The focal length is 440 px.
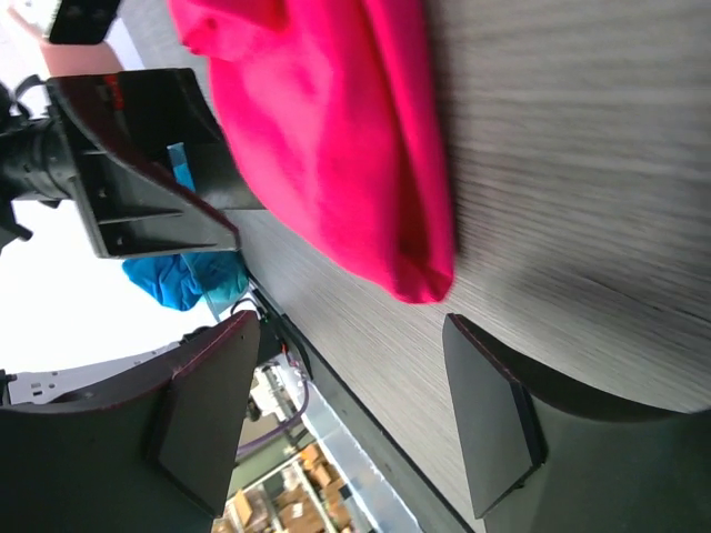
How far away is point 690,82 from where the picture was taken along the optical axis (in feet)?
0.237

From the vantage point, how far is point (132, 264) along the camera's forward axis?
0.629 metres

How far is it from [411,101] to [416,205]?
34 mm

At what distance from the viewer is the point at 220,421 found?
0.107 m

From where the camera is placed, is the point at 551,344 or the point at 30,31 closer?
the point at 551,344

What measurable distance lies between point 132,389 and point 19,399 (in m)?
0.495

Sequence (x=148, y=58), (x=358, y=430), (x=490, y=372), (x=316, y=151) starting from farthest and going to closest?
1. (x=148, y=58)
2. (x=358, y=430)
3. (x=316, y=151)
4. (x=490, y=372)

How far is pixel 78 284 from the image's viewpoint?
0.782m

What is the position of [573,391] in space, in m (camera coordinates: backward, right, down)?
(-0.078, 0.039, 0.023)

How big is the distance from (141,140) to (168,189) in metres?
0.062

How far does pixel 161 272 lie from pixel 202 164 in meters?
0.381

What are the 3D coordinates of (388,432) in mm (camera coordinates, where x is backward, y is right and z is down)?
(-392, 28, 151)

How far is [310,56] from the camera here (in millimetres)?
122

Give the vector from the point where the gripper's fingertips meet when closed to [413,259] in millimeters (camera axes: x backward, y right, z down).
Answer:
(-1, 22, -20)

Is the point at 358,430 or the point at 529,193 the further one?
the point at 358,430

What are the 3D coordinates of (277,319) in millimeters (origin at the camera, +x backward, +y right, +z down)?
(-636, -117, 78)

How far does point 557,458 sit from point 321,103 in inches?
4.23

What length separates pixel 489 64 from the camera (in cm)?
10.6

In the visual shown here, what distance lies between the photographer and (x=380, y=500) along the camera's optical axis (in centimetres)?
58.9

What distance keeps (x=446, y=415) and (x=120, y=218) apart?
0.711 feet

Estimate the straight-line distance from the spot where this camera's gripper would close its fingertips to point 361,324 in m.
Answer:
0.157

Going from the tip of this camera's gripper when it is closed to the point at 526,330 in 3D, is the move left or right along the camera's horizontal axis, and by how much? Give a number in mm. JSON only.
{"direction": "right", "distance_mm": 59}

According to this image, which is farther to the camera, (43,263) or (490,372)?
(43,263)

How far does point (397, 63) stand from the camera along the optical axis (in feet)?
0.366

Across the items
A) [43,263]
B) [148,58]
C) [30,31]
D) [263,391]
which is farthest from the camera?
[263,391]

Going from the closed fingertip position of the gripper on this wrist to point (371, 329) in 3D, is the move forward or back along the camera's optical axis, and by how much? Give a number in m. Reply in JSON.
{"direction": "forward", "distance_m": 0.139}

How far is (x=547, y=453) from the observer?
6.8 centimetres
